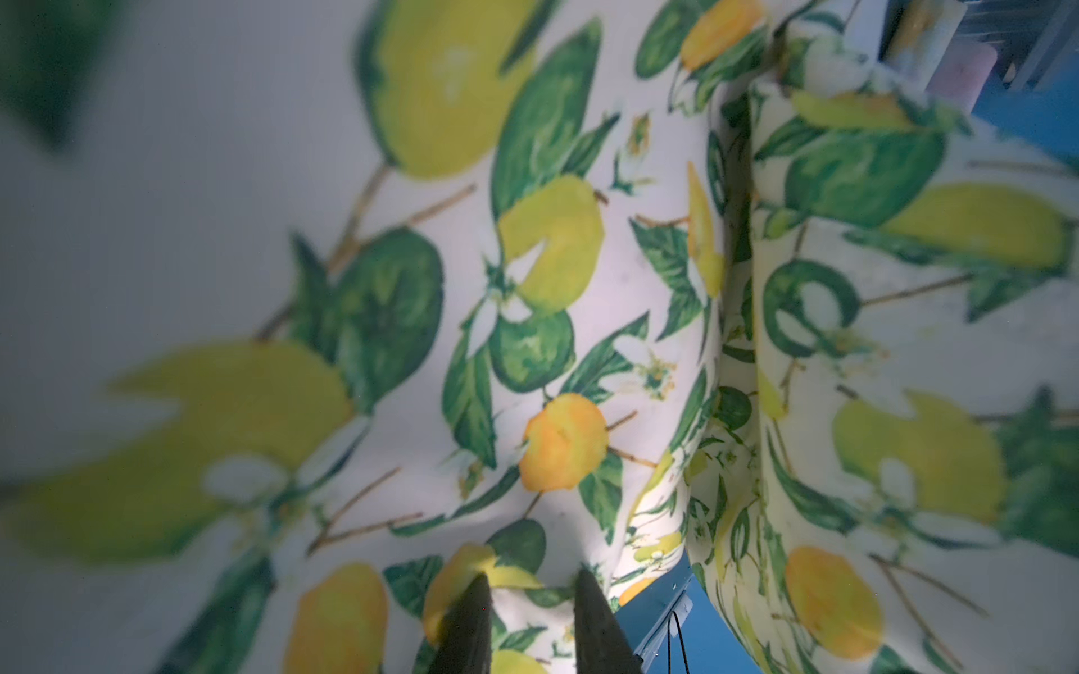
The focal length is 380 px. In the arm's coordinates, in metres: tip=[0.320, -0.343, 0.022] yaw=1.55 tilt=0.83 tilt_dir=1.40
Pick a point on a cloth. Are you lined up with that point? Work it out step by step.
Cloth: pixel (555, 293)
Going straight down, the gripper lands at: (535, 563)
Error right in the image ≈ 0.012 m
Error up in the image ≈ 0.064 m
Image right, in the arm's axes = (cos(yaw), sin(yaw)) = (cos(1.55), sin(1.55)) = (0.021, 1.000)
Image up, in the arm's axes = (-sin(yaw), cos(yaw)) = (-1.000, 0.021)
Move = error right · image right + error up · image up = 0.012 · (0.021, 1.000) + 0.064 · (-1.000, 0.021) = (-0.064, 0.013) m
Target = tip + move = (0.320, -0.343) + (-0.064, 0.013) = (0.256, -0.330) m
Distance to move = √((-0.064)² + 0.013²) = 0.065 m
Lined up (within 0.02 m)? 0.065 ≥ 0.02, so no
